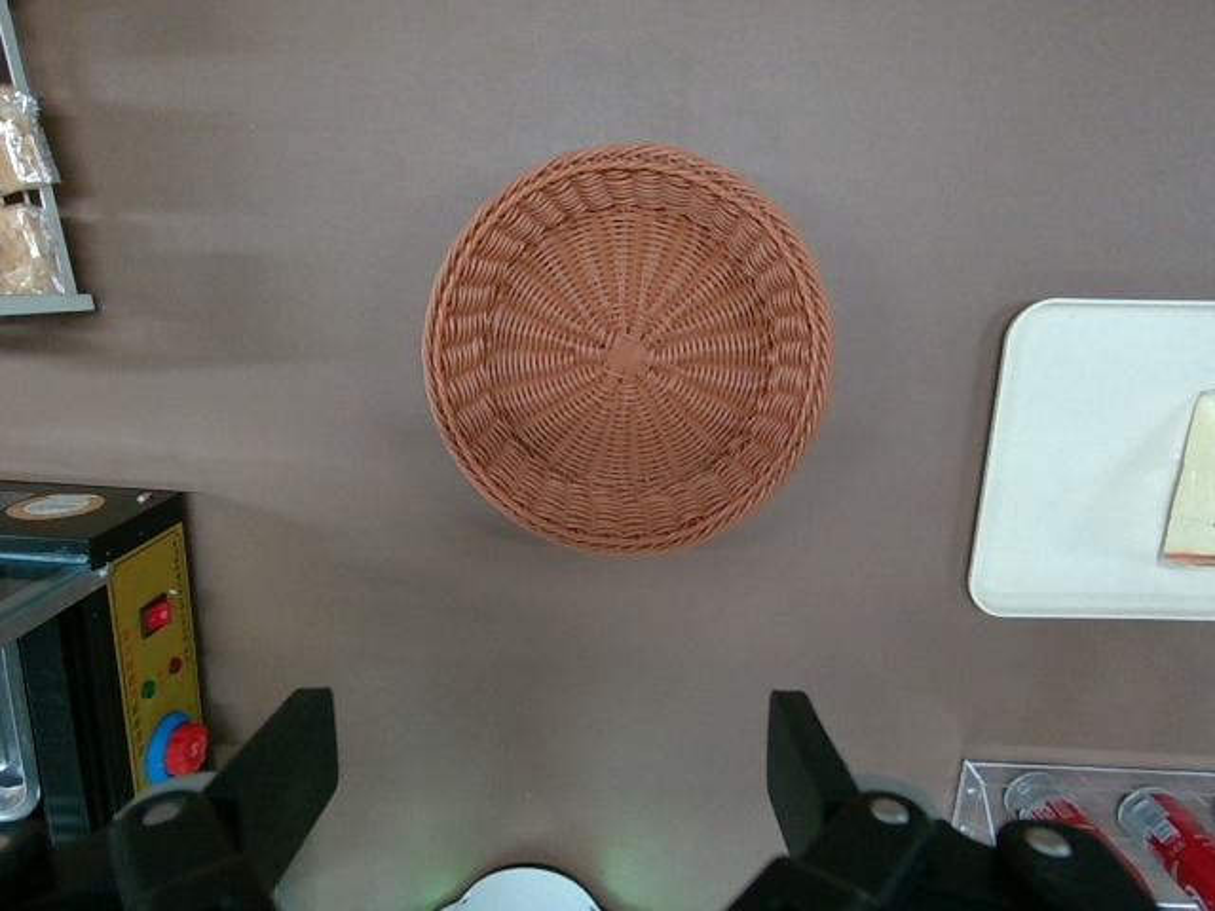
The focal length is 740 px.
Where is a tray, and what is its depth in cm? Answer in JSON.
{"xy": [1083, 456], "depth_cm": 59.5}
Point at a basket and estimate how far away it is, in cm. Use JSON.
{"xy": [627, 352], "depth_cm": 56.9}
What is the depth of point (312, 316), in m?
0.579
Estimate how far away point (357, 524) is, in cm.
62.4
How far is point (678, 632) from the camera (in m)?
0.644
